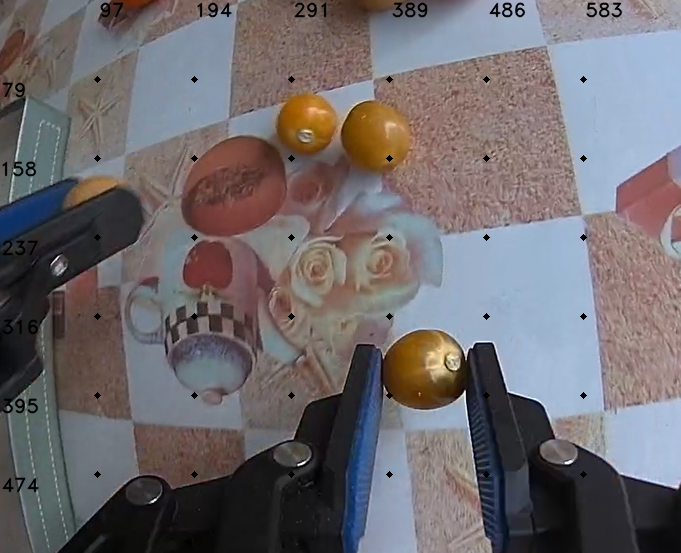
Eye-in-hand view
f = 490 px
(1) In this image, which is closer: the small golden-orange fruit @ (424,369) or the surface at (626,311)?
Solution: small golden-orange fruit @ (424,369)
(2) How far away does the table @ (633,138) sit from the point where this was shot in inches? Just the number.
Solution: 5.4
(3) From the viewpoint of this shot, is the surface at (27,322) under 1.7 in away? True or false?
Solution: False
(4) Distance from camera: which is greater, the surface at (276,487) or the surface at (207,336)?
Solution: surface at (207,336)
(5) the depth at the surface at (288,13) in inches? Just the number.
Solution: 7.7
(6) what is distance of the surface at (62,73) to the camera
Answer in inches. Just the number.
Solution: 10.5
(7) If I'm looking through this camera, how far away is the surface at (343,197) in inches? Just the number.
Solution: 7.0
